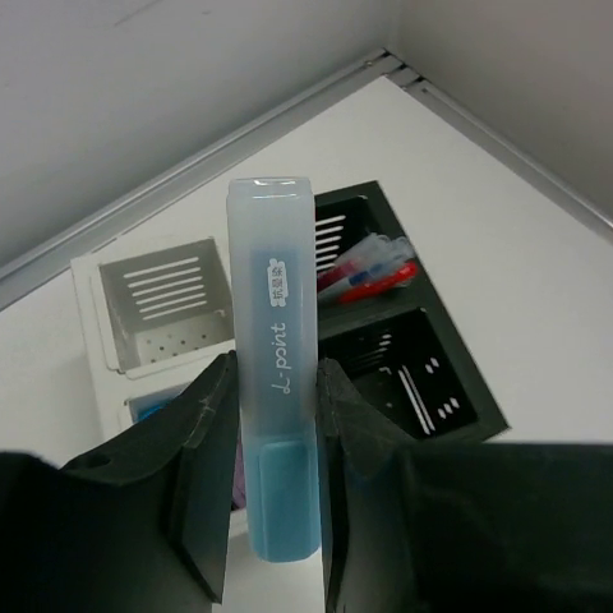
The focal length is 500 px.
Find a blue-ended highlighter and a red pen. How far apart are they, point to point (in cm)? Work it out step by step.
Blue-ended highlighter: at (271, 211), depth ≈ 12.6 cm
Red pen: at (408, 271), depth ≈ 29.0 cm
Difference in the image plane ≈ 7.1 cm
Depth difference = 29.0 − 12.6 = 16.4 cm
Distance = √(difference in the image plane² + depth difference²) = √(7.1² + 16.4²) = 17.9 cm
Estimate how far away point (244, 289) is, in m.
0.132
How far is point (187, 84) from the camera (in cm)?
49.2
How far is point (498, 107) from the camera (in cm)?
60.1
